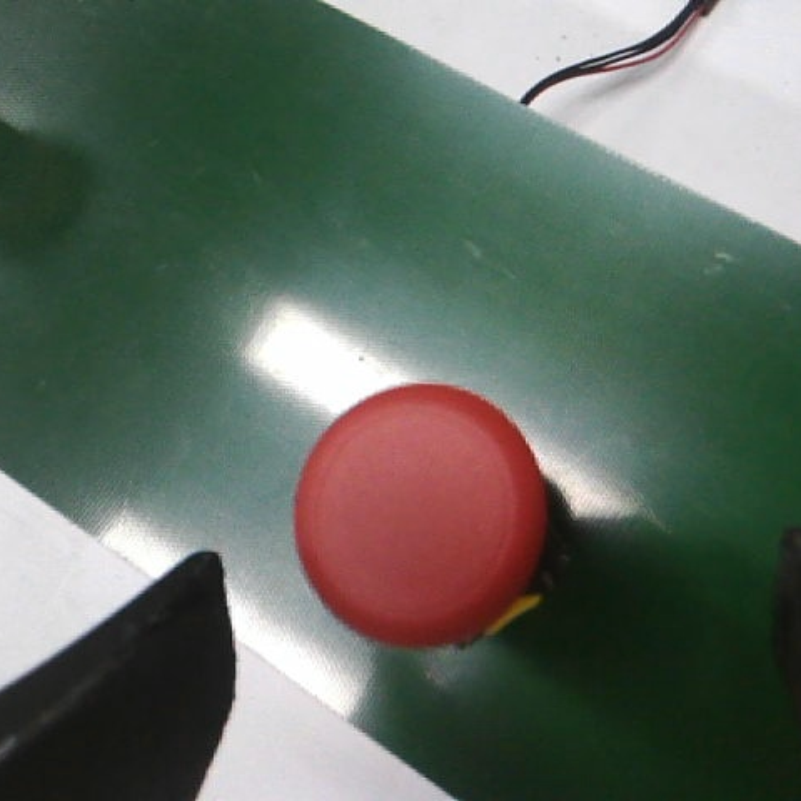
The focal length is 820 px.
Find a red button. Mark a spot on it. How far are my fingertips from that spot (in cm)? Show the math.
Where the fingertips would meet: at (514, 606), depth: about 11.7 cm
Red button: at (423, 496), depth: about 11.3 cm
Ahead = object depth - fingertip depth = 11.3 - 11.7 = -0.4 cm
Right of the fingertips: about -1.3 cm
Down from the fingertips: about -1.6 cm
Distance = sqrt(ahead^2 + right^2 + down^2) = sqrt((-0.4)^2 + (-1.3)^2 + (-1.6)^2) = 2.1 cm
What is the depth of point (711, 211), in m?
0.201
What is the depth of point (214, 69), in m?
0.226
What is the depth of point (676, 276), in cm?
19.9
